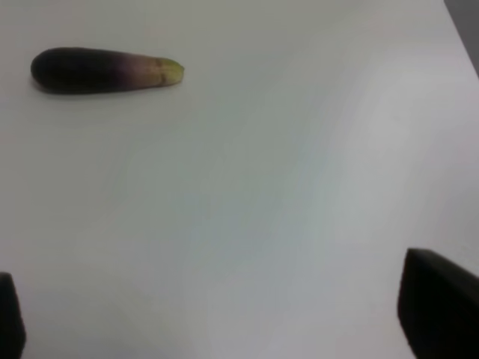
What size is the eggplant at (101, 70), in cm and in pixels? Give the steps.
True span ≈ 15.5 cm
Edges: (31, 70), (183, 70)
Apparent span = 183 - 31 = 152 px
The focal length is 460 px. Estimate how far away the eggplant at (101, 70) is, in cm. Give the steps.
Depth = focal length · true span / apparent span = 460 · 15.5 / 152 = 46.9 cm
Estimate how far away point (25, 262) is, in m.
0.388
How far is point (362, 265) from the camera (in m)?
0.401
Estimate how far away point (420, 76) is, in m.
0.536
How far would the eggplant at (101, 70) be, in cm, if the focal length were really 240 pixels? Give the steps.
Depth = focal length · true span / apparent span = 240 · 15.5 / 152 = 24.5 cm
